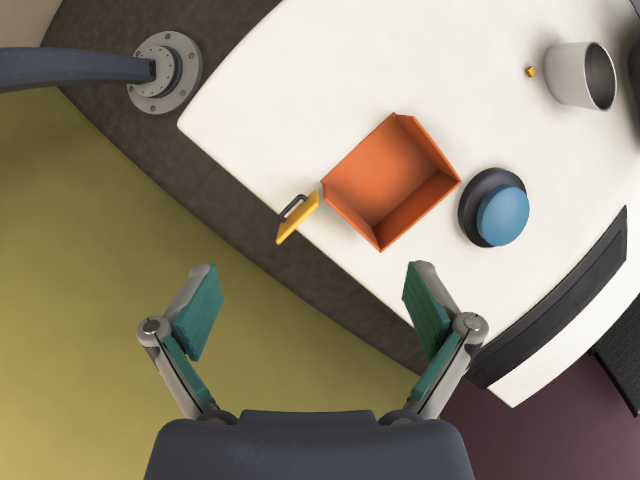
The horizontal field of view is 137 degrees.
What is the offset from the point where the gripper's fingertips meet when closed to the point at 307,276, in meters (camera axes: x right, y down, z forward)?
(-0.057, 0.157, 1.171)

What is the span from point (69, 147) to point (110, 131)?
26.0 cm

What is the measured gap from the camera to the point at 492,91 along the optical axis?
0.275m

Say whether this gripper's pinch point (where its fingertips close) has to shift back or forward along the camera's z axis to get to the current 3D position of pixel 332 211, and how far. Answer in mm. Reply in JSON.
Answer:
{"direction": "forward", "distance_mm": 222}

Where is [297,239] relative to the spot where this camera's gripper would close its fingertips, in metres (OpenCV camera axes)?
(-0.097, -0.024, 1.074)

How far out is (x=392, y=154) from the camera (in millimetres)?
317

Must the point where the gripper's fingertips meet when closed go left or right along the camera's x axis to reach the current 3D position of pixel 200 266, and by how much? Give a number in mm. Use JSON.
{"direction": "left", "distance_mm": 55}

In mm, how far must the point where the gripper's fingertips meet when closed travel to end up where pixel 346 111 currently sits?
241

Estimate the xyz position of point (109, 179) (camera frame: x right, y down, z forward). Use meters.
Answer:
(-0.837, -0.241, 0.820)

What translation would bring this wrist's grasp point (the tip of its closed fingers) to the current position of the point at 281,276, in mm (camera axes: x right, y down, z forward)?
(-185, 158, 1168)

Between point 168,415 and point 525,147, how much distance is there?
0.915 m

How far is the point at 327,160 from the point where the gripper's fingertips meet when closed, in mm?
225

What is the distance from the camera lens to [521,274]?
1.381ft

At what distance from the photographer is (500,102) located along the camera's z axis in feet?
0.922

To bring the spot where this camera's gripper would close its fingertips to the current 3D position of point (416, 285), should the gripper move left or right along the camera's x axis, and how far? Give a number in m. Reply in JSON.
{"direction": "right", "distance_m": 0.048}

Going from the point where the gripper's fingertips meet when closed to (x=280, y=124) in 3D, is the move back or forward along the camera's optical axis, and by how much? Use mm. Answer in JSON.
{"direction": "forward", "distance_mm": 167}

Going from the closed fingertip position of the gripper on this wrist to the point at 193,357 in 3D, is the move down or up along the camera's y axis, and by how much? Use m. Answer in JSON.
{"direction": "down", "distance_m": 0.029}

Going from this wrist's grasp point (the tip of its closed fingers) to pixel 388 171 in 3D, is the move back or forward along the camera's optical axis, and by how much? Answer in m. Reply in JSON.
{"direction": "forward", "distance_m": 0.193}

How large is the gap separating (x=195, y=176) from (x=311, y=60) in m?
0.953

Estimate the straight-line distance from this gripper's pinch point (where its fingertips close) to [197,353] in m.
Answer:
0.065
